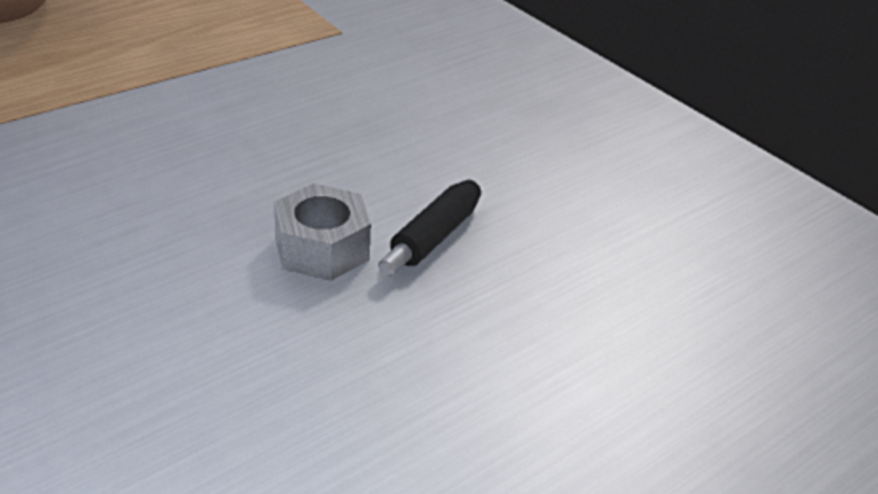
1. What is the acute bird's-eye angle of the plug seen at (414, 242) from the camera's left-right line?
around 59°
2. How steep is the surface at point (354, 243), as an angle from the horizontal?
around 89°
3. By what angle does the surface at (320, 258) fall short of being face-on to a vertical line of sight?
around 90°
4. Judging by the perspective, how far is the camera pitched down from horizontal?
around 38°
